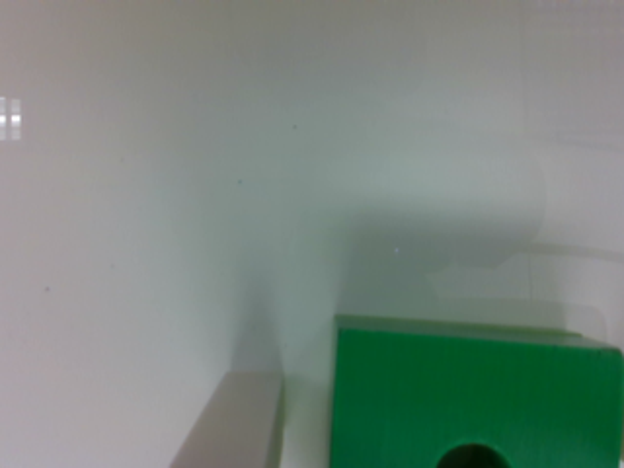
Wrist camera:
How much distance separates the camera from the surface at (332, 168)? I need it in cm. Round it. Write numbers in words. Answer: Fifteen centimetres.
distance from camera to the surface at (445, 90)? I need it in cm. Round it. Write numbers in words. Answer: Fifteen centimetres.
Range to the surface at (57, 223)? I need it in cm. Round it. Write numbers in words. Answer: Fifteen centimetres.
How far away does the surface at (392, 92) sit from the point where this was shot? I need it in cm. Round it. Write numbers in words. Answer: Fifteen centimetres.
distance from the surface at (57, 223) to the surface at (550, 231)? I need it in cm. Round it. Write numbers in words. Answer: Twelve centimetres.
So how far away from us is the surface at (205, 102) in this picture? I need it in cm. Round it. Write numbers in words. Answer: Fifteen centimetres.
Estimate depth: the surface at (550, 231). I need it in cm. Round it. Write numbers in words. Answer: Fifteen centimetres.
